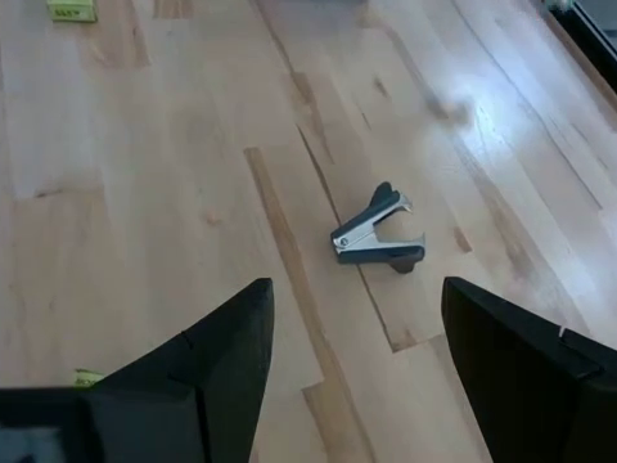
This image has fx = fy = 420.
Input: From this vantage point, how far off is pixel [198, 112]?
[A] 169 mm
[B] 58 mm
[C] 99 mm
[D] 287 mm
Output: D
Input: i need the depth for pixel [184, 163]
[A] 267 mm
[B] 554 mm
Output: A
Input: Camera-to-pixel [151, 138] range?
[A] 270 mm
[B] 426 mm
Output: A
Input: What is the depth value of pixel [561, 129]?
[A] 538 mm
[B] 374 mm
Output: B
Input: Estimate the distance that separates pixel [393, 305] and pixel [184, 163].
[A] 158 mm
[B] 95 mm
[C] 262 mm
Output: A
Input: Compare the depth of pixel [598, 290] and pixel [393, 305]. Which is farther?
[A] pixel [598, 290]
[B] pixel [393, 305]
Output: A
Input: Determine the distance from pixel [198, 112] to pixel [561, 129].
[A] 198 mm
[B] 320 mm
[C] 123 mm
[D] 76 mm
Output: B
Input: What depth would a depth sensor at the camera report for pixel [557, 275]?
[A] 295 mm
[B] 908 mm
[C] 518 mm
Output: A
